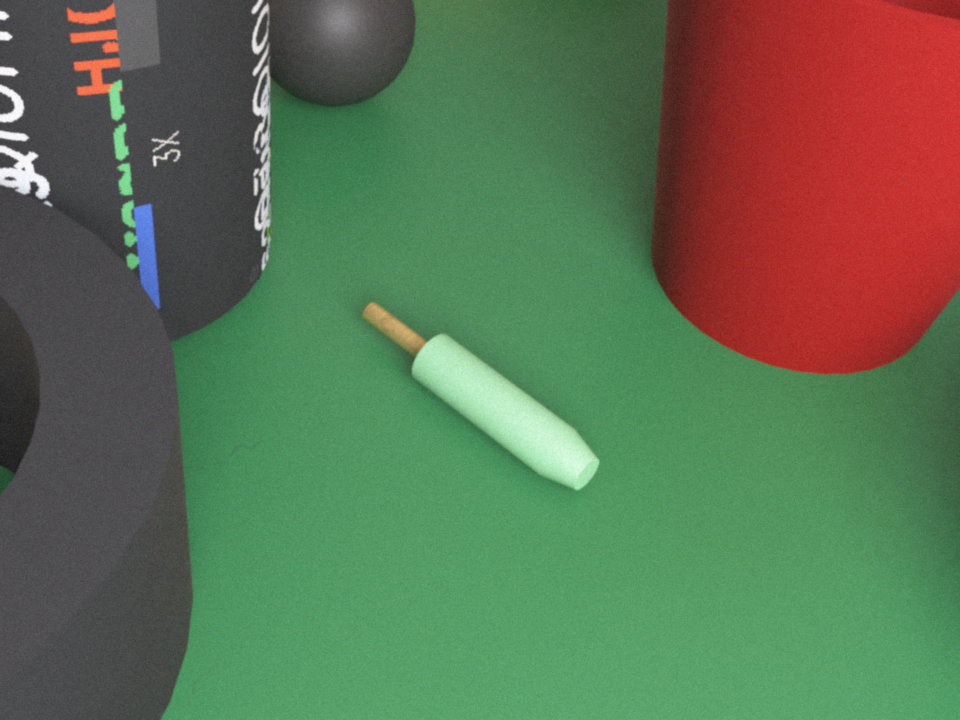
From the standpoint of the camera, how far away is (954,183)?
0.741 feet

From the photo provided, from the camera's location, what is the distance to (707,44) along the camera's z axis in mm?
230

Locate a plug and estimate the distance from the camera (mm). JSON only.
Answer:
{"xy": [492, 403], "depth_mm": 242}

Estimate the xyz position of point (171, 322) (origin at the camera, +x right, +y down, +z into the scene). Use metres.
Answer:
(-0.058, -0.007, 0.245)

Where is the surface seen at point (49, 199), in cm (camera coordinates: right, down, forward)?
(-7.2, -2.7, 21.7)

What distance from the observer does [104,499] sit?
16.9 cm

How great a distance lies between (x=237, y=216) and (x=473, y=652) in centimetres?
9.2

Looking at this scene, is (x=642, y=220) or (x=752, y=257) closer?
(x=752, y=257)

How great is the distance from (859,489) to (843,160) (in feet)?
0.215

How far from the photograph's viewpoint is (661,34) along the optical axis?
36.2 cm

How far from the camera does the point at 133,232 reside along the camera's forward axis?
0.226m

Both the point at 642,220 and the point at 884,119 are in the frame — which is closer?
the point at 884,119

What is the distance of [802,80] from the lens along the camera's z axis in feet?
0.711

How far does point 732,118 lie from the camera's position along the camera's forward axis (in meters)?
0.234

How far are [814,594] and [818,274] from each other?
6.1cm

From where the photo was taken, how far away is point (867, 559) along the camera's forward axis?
0.238 metres

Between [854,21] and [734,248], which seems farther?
[734,248]

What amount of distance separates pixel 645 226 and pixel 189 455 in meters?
0.121
